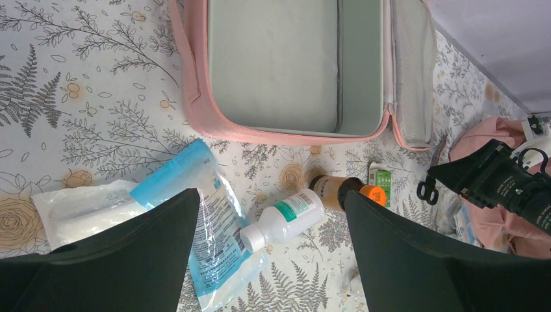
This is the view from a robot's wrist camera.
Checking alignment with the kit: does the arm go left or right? Right.
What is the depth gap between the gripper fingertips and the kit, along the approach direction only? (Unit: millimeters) Approximately 248 mm.
